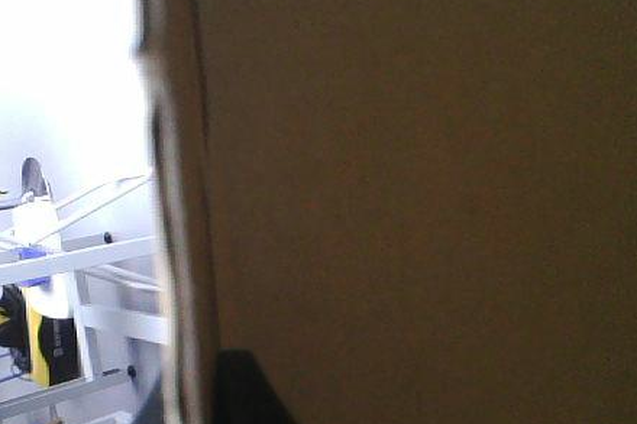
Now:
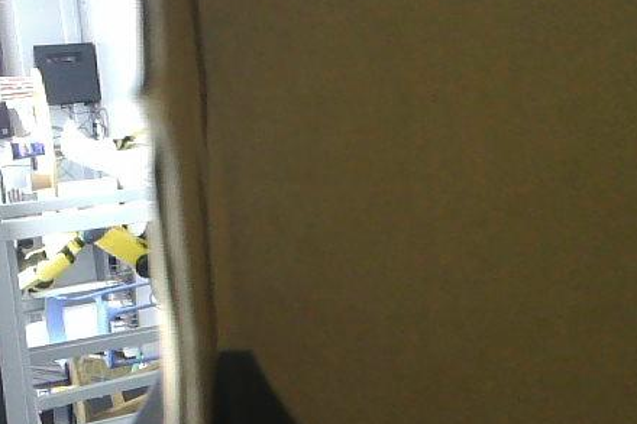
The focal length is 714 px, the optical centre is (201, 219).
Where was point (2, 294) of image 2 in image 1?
out of view
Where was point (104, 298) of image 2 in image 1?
out of view
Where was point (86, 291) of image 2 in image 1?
out of view
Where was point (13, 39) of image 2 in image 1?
out of view
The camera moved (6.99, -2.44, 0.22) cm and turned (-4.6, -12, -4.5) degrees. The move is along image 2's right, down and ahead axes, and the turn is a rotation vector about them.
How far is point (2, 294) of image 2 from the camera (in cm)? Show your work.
In image 1: out of view, so can't triangulate
Depth by eye ≈ 210.4 cm
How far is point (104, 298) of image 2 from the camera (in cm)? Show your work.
In image 1: out of view, so can't triangulate
Depth by eye ≈ 634.6 cm
